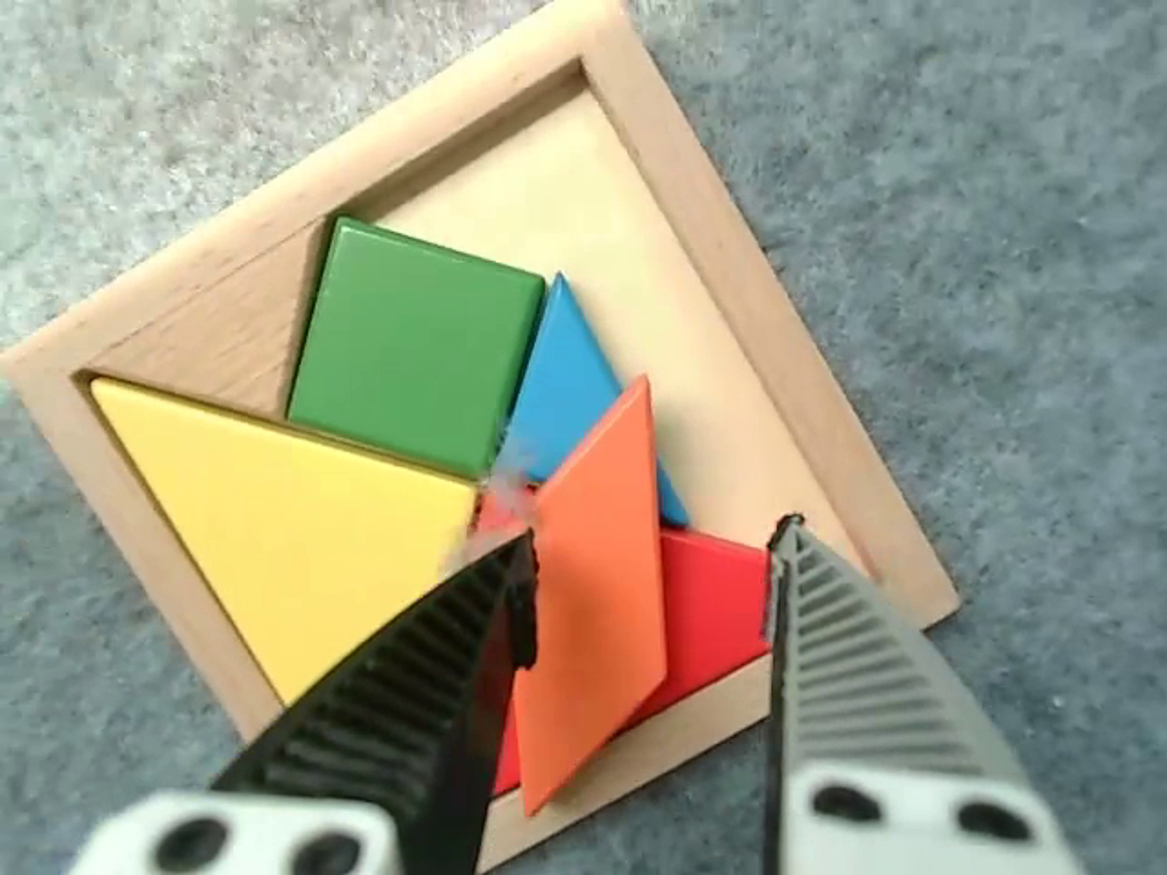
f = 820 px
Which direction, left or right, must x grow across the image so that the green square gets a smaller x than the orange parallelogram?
right
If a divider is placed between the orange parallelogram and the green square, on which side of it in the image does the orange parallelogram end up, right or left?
right
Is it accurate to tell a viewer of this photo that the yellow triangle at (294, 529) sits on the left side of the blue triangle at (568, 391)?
yes
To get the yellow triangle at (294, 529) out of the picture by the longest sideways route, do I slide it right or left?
right
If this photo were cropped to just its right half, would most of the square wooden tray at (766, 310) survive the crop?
yes
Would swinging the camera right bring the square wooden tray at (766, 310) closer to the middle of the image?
yes
